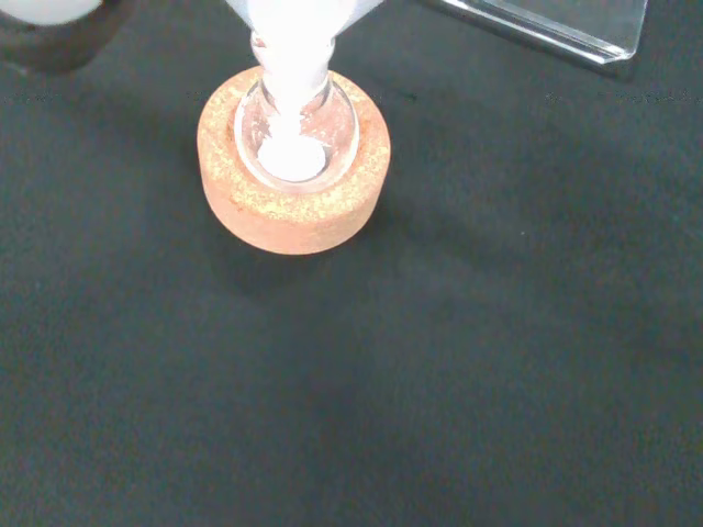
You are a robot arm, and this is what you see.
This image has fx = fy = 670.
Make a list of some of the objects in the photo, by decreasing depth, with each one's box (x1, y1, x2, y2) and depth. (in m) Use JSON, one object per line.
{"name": "round cork stand", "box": [198, 68, 391, 255], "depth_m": 0.262}
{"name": "glass flask", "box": [226, 0, 383, 193], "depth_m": 0.258}

